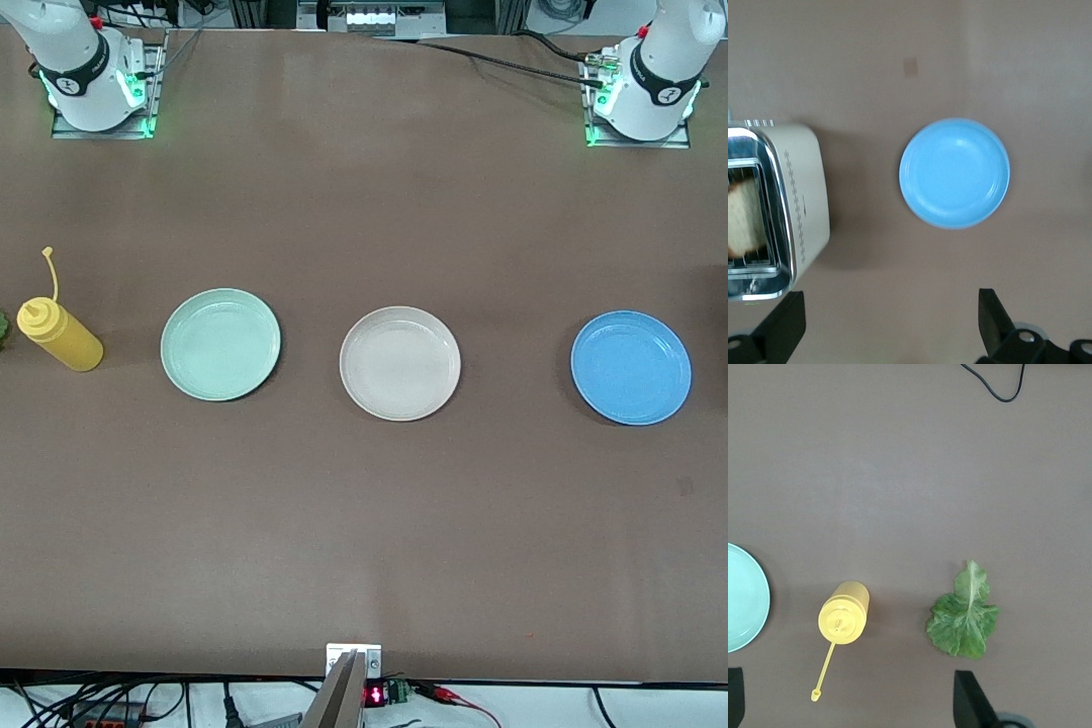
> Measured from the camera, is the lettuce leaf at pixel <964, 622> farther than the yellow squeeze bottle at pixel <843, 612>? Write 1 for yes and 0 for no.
1
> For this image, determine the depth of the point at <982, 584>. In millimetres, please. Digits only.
637
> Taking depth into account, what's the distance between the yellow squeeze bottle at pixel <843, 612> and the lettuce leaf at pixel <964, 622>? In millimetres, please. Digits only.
250
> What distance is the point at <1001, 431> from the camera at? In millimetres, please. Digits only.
632
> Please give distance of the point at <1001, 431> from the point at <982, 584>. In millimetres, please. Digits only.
267
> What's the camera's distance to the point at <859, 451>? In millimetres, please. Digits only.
617
